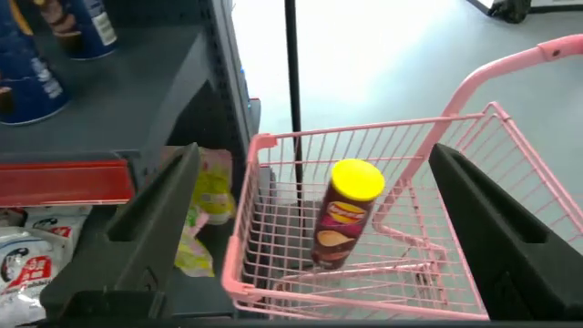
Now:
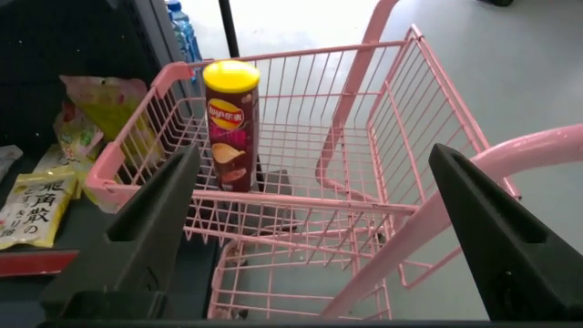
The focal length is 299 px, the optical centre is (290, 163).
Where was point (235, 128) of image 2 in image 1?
[353, 222]
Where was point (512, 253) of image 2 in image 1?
on the gripper
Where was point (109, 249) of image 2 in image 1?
on the gripper
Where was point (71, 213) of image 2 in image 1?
hidden
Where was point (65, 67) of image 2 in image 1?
hidden
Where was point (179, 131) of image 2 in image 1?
[260, 197]
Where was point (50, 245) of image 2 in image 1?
hidden
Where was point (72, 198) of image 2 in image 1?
hidden
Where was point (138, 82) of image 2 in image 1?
[225, 152]
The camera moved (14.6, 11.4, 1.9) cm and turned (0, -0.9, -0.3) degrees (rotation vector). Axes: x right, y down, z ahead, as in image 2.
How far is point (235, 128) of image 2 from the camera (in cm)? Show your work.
Match in image 1: (353, 222)
Lens distortion: small
Corrected for the turn = (353, 222) rotated by (0, 0.9, 0.3) degrees = (358, 223)
Disparity in x = 358 - 235 = 123 px
Pixels from centre = 358 - 290 = 68 px
Depth = (focal length * move right - pixels from centre * move ahead) / disparity = (299 * 14.6 - 68 * 1.9) / 123 = (4365.4 - 129.2) / 123 = 4236.2 / 123 = 34.4 cm
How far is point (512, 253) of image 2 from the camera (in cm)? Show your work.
Match in image 1: it moves with the camera, so can't triangulate
Estimated depth ~ 7.4 cm
